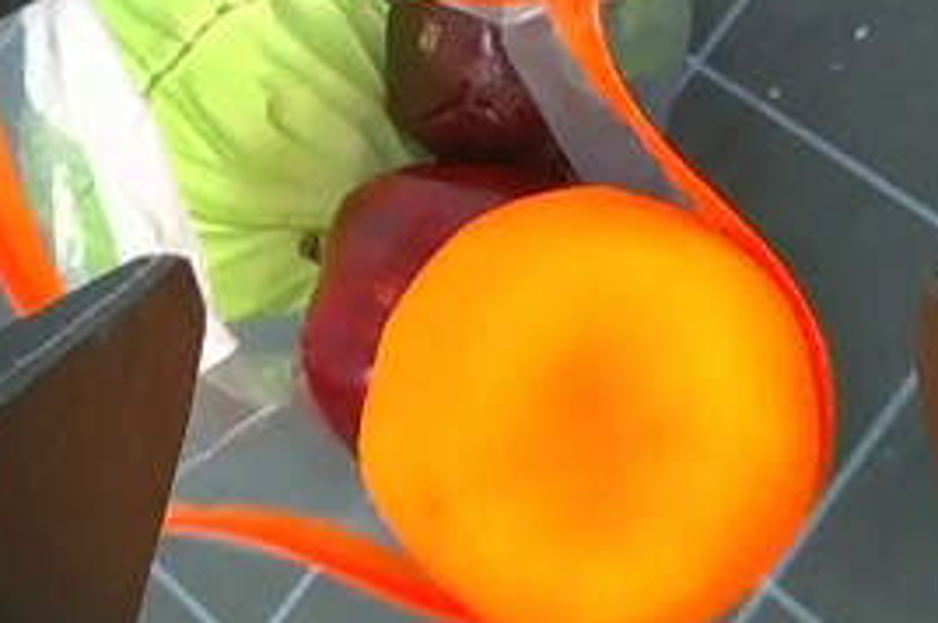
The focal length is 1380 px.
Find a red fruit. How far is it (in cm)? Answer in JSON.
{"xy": [397, 222], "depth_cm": 27.9}
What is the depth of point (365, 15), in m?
0.315
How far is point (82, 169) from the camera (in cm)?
23.0
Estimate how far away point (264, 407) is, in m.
0.273
